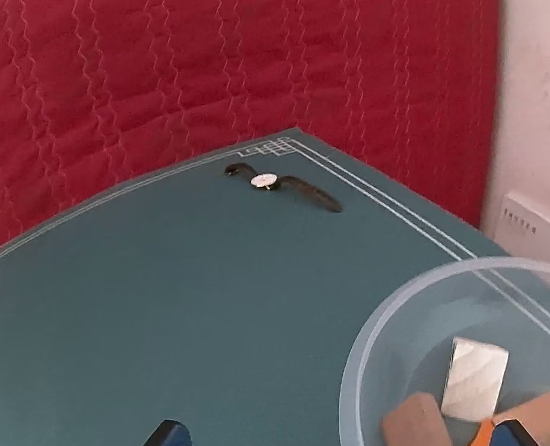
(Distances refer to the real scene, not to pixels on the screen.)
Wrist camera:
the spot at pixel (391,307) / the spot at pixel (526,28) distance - 0.794 metres.
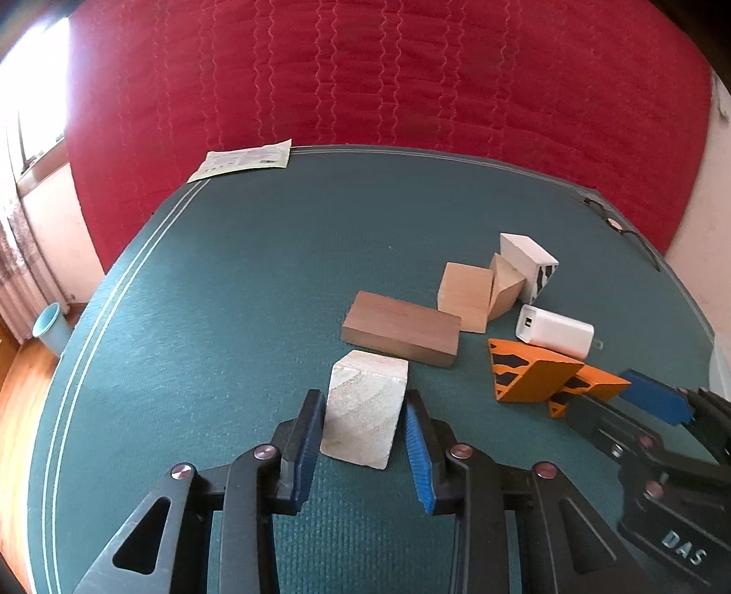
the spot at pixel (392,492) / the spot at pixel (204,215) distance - 0.287 metres.
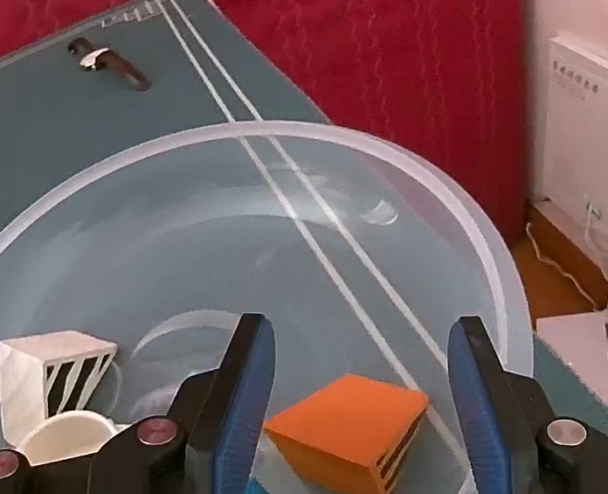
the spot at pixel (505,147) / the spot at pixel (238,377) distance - 0.925 metres.
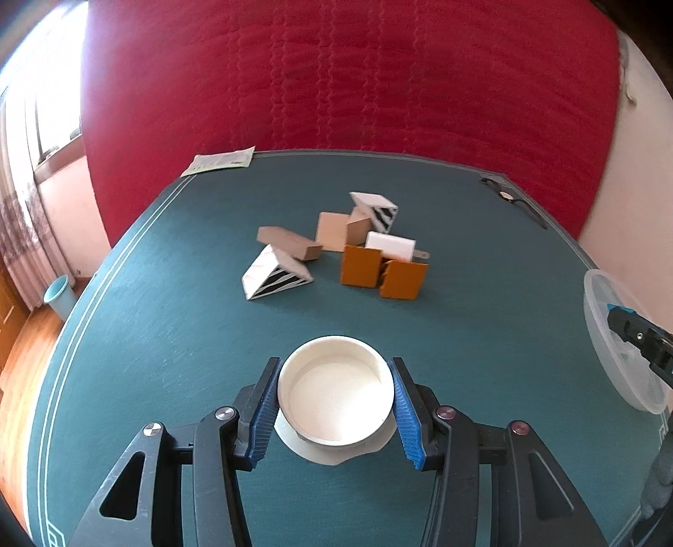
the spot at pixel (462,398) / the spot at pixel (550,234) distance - 0.391 metres.
